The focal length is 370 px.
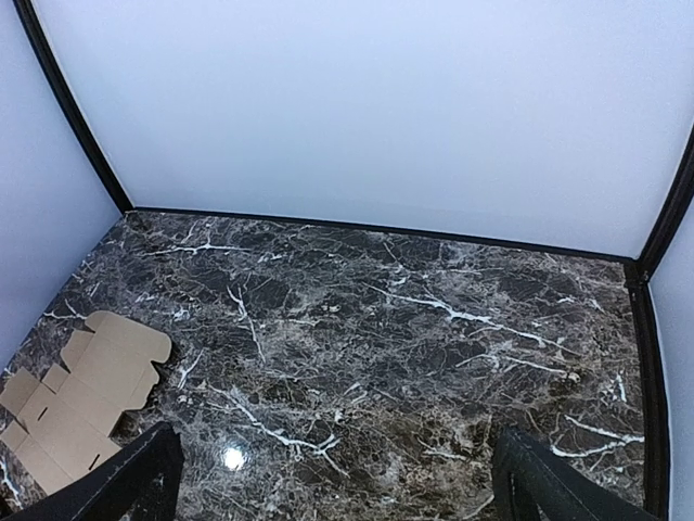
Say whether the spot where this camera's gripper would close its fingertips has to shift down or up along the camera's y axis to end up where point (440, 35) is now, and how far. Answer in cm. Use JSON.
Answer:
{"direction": "up", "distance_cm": 33.8}

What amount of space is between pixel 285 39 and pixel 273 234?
13.61 inches

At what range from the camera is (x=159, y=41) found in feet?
1.696

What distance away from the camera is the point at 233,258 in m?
0.653

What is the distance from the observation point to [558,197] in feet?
1.630

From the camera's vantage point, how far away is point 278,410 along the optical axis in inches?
17.32

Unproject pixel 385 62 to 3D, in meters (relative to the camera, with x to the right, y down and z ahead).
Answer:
(0.065, -0.268, 0.450)

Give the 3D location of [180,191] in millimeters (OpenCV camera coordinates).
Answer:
(-359, -160, 792)

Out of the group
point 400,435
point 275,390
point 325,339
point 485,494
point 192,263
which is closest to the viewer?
point 485,494

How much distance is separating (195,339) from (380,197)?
38.1 cm

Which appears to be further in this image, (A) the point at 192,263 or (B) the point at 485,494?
(A) the point at 192,263

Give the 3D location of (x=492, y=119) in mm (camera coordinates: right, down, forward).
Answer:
(214, -195, 455)

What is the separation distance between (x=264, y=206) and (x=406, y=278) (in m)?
0.339

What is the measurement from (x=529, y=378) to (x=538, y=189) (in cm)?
28.1

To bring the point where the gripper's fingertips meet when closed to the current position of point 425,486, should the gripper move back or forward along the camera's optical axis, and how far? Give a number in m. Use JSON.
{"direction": "forward", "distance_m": 0.251}

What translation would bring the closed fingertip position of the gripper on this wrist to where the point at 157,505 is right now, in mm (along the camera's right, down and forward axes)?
(-49, 13, -17)

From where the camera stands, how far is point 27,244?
25.40 inches

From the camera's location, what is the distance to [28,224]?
642 millimetres

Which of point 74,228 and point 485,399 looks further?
point 74,228

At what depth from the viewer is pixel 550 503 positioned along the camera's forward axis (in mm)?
61

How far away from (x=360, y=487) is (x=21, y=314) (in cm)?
81.0

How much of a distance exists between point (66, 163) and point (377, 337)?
2.707 ft

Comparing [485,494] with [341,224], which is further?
[341,224]

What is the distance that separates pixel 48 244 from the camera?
69.8 centimetres

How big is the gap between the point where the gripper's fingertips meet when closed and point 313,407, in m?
0.367

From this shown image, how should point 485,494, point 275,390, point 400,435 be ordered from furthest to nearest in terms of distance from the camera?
point 275,390, point 400,435, point 485,494

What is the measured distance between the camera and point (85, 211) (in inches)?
31.25
